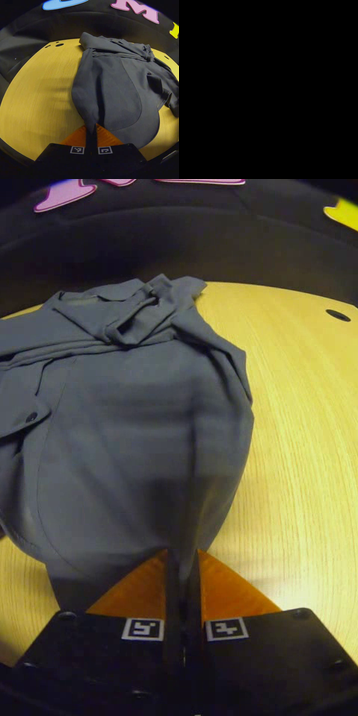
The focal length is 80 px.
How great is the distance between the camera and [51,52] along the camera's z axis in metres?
0.348

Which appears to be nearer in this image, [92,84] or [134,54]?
[92,84]

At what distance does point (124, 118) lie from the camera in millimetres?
136

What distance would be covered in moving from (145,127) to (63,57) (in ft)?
1.228

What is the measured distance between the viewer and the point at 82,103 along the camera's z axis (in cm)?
15.5

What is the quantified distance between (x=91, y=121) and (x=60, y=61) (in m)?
0.258

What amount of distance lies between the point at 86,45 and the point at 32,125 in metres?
0.343

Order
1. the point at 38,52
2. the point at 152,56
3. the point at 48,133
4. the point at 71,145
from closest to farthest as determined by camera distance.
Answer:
the point at 71,145
the point at 48,133
the point at 152,56
the point at 38,52

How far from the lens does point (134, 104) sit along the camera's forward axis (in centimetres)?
15.4

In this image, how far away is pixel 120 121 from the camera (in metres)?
0.132

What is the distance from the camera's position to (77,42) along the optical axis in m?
0.427

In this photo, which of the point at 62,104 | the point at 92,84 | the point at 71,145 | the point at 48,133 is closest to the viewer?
the point at 71,145

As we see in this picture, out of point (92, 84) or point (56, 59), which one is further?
point (56, 59)

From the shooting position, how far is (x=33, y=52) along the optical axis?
1.587 ft

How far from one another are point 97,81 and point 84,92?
1.94 inches

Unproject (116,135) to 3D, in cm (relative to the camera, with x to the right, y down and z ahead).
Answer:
(4.9, 9.4, 11.5)

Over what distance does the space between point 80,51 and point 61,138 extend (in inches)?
13.93

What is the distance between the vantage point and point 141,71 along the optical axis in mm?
220

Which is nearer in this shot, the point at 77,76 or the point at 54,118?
the point at 54,118

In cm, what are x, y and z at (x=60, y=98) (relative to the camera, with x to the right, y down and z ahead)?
(-6.6, 2.2, 17.4)

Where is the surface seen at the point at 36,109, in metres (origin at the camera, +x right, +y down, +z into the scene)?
(-0.128, 0.054, 0.154)

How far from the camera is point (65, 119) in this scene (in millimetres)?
143

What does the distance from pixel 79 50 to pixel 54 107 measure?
0.306 meters
